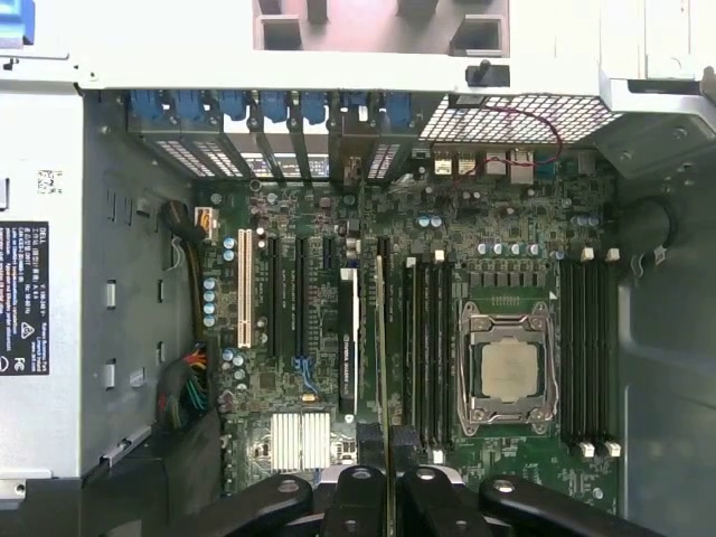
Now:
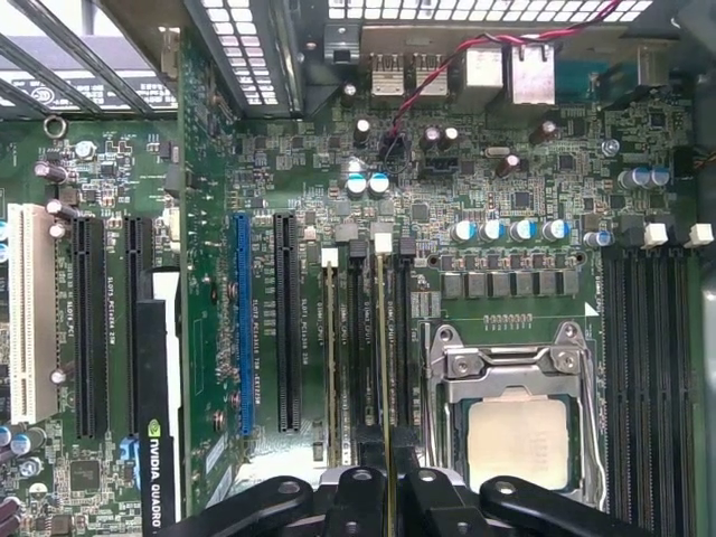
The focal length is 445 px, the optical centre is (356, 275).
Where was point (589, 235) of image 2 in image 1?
[552, 253]
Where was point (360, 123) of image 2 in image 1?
[427, 189]
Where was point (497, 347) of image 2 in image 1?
[499, 315]
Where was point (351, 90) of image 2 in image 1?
[423, 170]
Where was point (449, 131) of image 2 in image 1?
[475, 194]
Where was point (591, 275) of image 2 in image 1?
[553, 276]
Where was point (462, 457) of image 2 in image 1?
[478, 375]
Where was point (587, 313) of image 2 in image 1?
[551, 297]
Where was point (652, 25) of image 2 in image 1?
[584, 144]
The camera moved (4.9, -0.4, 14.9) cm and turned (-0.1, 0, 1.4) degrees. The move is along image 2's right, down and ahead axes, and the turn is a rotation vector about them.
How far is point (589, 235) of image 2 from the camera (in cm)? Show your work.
Match in image 1: (552, 253)
Lens distortion: small
With the camera's turn undone = (552, 253) rotated by (0.1, 0, -1.4) degrees = (551, 247)
Parallax in x = 551 - 589 = -38 px
Pixels from centre = 551 - 356 = 195 px
Depth = (focal length · move right - pixels from centre · move ahead) / parallax = (445 · 4.9 - 195 · 14.9) / (-38) = (2180.5 - 2905.5) / (-38) = -725 / (-38) = 19.1 cm
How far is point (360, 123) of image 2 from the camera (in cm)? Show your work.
Match in image 1: (427, 189)
Lens distortion: small
With the camera's turn undone = (427, 189) rotated by (0.1, 0, -1.4) degrees = (425, 186)
Parallax in x = 425 - 360 = 65 px
Pixels from centre = 425 - 356 = 69 px
Depth = (focal length · move right - pixels from centre · move ahead) / parallax = (445 · 4.9 - 69 · 14.9) / 65 = (2180.5 - 1028.1) / 65 = 1152.4 / 65 = 17.7 cm
